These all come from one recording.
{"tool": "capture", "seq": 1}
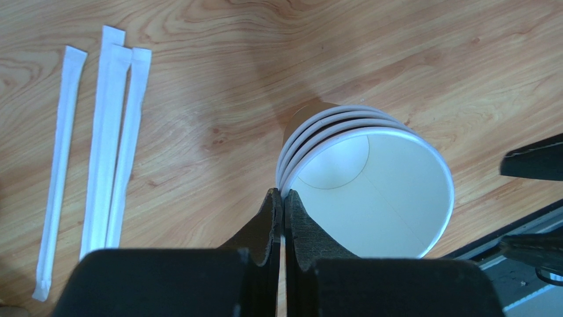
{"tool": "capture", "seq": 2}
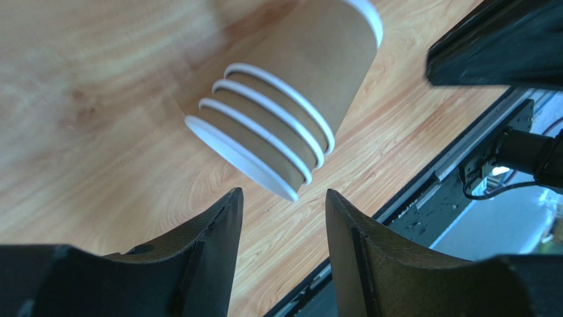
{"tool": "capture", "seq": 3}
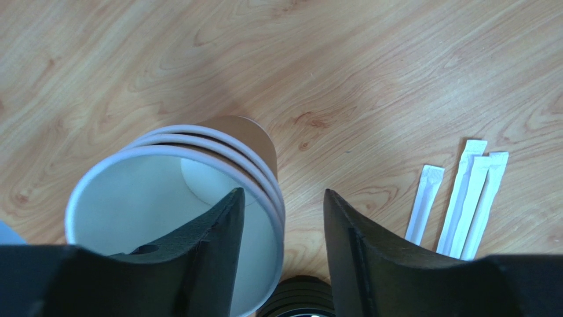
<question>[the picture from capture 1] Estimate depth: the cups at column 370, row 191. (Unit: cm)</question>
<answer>Looks like 19.6 centimeters.</answer>
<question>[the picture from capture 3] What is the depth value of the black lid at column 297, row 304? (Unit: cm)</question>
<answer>Roughly 22.5 centimeters from the viewpoint.</answer>
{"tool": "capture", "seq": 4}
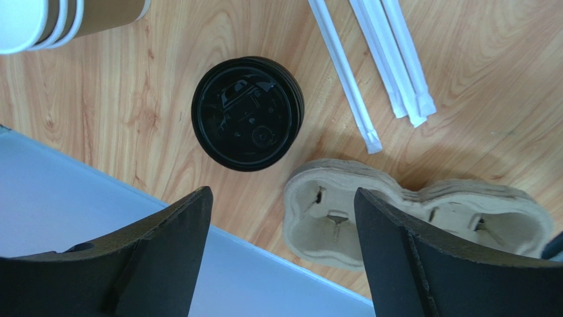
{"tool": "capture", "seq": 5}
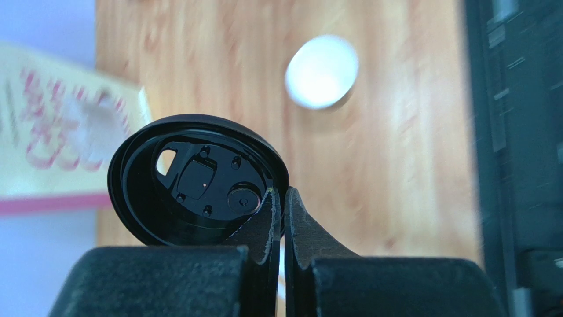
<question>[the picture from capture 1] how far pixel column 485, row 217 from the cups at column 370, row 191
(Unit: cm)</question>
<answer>My estimate is 28.6 centimeters.</answer>
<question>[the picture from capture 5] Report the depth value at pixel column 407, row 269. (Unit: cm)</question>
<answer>Close to 3.2 centimeters.</answer>
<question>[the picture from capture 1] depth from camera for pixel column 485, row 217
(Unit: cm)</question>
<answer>Somewhere near 38.1 centimeters.</answer>
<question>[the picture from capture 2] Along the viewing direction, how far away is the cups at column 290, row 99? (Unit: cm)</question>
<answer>Around 15.4 centimeters.</answer>
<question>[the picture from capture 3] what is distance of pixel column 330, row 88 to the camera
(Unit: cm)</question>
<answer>Pixel column 330, row 88 sits about 20.4 centimeters away.</answer>
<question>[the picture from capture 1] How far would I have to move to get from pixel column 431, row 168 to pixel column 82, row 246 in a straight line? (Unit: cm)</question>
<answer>Roughly 30.7 centimeters.</answer>
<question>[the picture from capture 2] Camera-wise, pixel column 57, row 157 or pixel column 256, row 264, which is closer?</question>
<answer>Pixel column 57, row 157 is the nearer one.</answer>
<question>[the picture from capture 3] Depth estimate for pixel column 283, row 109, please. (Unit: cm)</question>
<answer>It's roughly 21.2 centimeters from the lens.</answer>
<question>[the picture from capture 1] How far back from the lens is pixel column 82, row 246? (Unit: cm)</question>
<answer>It's 27.1 centimeters away.</answer>
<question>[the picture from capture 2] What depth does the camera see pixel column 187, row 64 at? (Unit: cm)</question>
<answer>19.7 centimeters from the camera.</answer>
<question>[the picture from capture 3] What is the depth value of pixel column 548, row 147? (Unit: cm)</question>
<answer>20.8 centimeters.</answer>
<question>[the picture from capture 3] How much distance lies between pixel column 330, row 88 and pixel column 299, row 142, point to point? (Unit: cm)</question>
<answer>4.6 centimeters</answer>
